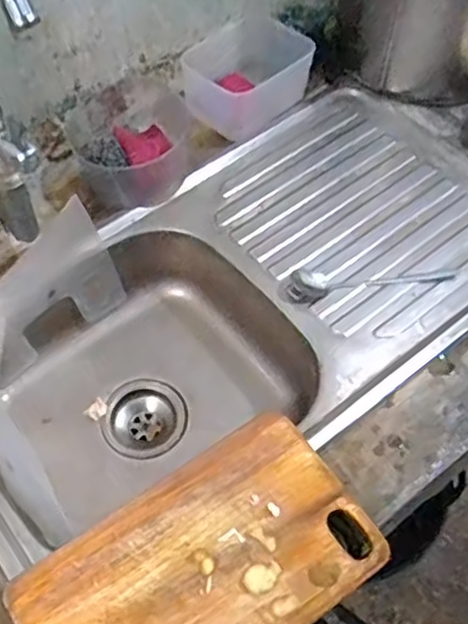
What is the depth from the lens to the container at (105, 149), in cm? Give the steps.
Opposite edges: (129, 77), (129, 209)
True size across the view ≈ 16.7 cm
Size in pixels = 209 − 77 = 132 px
Focal length ≈ 640 px
Depth = focal length × true size / size in pixels = 640 × 16.7 / 132 = 81.0 cm
